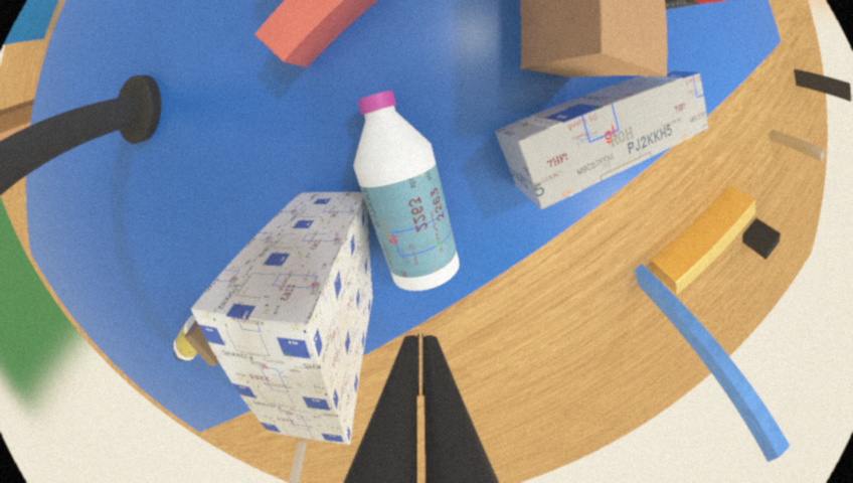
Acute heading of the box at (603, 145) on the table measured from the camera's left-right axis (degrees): 26
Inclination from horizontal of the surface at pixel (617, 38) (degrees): 0
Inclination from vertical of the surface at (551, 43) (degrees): 0
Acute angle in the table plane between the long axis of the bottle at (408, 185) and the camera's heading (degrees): 10
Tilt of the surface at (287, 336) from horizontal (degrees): 0
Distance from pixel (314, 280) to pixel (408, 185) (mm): 107
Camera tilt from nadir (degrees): 28
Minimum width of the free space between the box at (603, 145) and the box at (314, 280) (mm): 143
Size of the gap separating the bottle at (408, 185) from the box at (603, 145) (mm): 65
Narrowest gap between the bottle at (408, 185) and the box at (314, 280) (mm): 5
